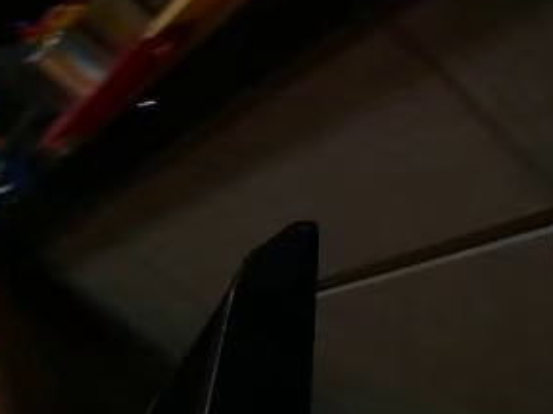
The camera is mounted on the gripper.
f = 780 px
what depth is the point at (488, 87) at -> approx. 17.3 inches
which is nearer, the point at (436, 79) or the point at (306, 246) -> the point at (306, 246)
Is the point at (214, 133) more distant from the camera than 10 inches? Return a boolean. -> true
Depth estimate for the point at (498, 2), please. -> approx. 15.4 inches
